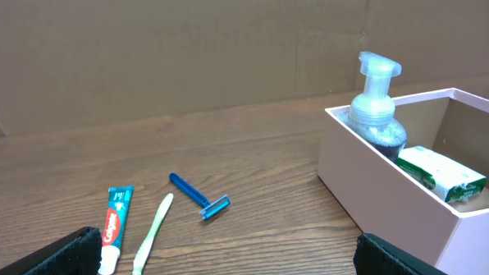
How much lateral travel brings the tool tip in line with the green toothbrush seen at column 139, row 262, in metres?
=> left by 0.091 m
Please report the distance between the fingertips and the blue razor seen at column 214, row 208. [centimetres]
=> 23.3 cm
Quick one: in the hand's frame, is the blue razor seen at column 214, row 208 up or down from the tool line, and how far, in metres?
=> down by 0.135 m
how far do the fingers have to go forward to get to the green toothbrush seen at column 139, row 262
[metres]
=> 0.127 m
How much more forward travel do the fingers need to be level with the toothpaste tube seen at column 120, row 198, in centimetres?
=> 22.0 cm
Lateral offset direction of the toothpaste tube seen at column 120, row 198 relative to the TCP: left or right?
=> left
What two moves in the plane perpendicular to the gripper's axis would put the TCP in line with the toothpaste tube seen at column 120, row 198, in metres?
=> left by 0.143 m, down by 0.144 m
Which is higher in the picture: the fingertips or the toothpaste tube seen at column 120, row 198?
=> the toothpaste tube seen at column 120, row 198
